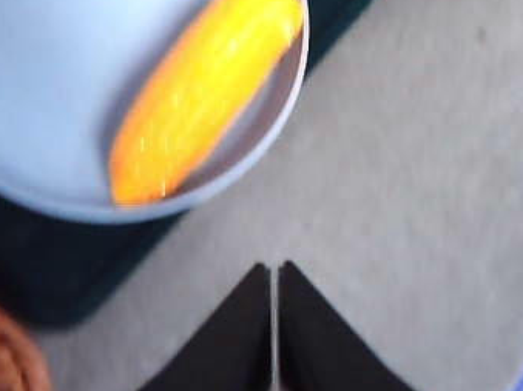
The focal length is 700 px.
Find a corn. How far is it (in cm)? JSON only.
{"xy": [221, 59], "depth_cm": 34.7}
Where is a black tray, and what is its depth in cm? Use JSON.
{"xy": [50, 270], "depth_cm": 34.4}
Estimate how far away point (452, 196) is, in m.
0.400
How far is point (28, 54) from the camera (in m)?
0.370
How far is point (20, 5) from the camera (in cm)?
37.6
